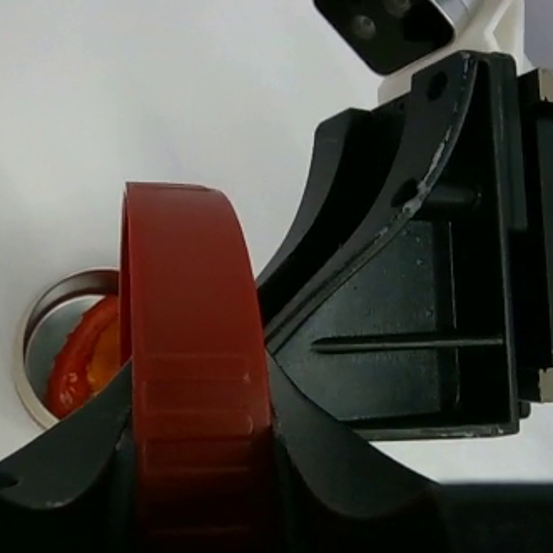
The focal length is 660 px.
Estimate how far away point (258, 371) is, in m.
0.093
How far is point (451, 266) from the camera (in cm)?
18.1
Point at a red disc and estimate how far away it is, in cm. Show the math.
Location: (192, 336)
Opposite edges: (134, 431), (269, 425)
Size in pixels = sqrt((269 - 134)**2 + (431 - 425)**2) = 135 px
Real size ~ 1.9 cm
Depth = focal length * real size / size in pixels = 660 * 1.9 / 135 = 9.3 cm
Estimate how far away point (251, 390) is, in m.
0.092
